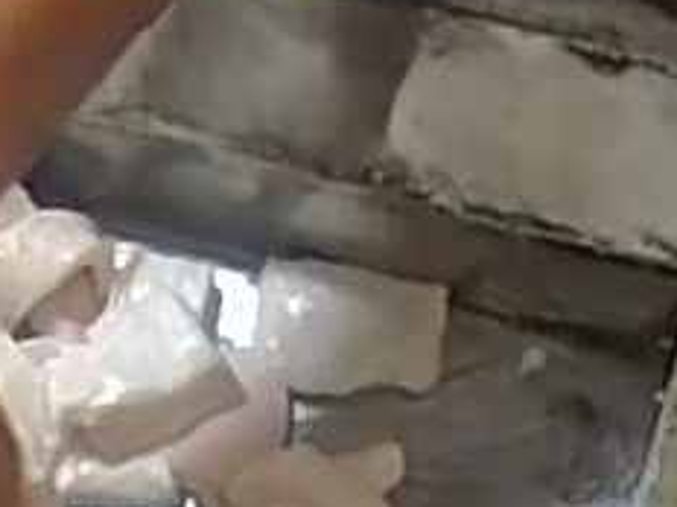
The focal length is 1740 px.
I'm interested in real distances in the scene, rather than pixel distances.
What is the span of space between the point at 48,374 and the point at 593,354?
139mm

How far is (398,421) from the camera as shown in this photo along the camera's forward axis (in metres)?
0.443

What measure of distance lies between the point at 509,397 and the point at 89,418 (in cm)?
10.5

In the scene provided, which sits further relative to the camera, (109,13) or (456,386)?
(456,386)

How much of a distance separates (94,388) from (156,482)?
0.028 m

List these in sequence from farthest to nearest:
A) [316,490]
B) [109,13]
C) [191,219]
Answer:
[191,219]
[316,490]
[109,13]

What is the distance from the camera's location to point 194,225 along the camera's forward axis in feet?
1.575

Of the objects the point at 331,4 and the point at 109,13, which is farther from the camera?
the point at 331,4

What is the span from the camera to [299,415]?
451mm

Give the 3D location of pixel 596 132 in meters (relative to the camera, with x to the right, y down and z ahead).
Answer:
(0.062, -0.029, 0.413)

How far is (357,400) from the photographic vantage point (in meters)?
0.446

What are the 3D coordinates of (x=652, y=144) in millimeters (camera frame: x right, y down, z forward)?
(74, -26, 409)

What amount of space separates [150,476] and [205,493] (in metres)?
0.017

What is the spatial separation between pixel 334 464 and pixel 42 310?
0.092 m

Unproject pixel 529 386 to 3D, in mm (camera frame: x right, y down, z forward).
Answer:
(49, 34, 446)

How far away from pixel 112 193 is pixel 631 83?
150 mm

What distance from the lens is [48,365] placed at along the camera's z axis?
17.33 inches

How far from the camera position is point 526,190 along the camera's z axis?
419 mm

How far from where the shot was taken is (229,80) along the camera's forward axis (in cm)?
44.1

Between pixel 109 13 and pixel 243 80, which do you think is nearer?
pixel 109 13

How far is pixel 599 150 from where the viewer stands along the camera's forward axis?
41.3 centimetres

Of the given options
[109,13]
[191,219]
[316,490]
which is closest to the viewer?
[109,13]

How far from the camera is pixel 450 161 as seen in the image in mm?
422
